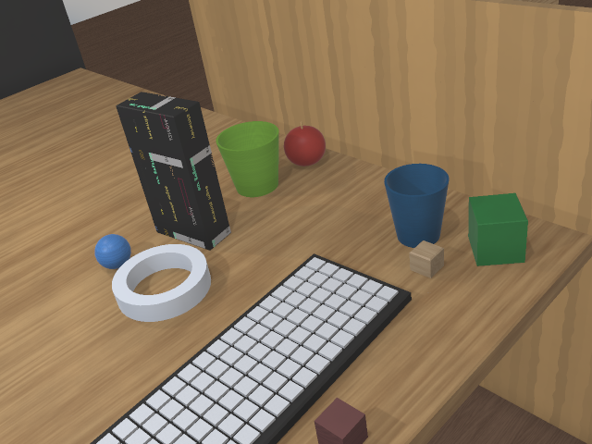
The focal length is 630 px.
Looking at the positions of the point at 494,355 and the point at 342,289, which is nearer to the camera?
the point at 494,355

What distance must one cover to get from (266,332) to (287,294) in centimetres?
5.7

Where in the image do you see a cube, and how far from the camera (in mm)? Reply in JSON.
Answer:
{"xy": [426, 259], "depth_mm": 668}

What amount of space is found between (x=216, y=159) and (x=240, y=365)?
1.502 ft

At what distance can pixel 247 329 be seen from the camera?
63.0cm

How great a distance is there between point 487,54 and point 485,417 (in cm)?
84.4

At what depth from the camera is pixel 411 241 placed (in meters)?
0.72

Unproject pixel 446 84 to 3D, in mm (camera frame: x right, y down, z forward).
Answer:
(280, -256, 1173)

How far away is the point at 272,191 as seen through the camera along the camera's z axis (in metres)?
0.88

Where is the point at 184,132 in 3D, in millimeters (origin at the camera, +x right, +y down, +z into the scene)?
(-123, -99, 697)

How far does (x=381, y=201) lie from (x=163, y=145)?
0.29 meters

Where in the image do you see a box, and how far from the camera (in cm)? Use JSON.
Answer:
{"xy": [176, 167], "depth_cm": 72.7}

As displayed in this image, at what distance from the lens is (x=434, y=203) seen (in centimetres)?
68.5

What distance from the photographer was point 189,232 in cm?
78.5

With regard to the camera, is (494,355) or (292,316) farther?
(292,316)

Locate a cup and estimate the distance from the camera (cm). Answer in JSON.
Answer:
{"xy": [252, 163], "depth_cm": 83.0}

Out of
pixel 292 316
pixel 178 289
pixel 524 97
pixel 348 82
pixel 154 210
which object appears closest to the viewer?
pixel 292 316

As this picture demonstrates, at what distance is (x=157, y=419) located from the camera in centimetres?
55.2

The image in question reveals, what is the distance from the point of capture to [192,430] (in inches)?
21.15

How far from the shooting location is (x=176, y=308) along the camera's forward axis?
2.239ft
